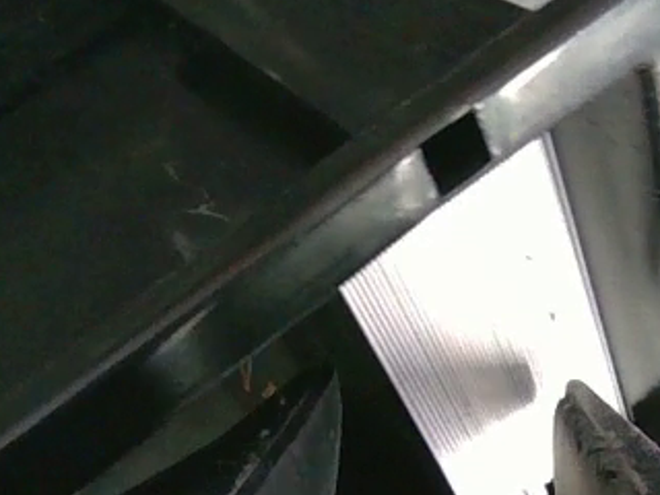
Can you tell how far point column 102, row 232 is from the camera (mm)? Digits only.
106
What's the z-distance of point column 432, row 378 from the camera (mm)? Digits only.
132
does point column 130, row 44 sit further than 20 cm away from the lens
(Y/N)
N
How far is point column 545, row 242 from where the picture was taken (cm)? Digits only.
13.0
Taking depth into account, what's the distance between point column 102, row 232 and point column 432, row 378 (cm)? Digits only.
5.3
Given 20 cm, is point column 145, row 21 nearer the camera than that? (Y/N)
Y
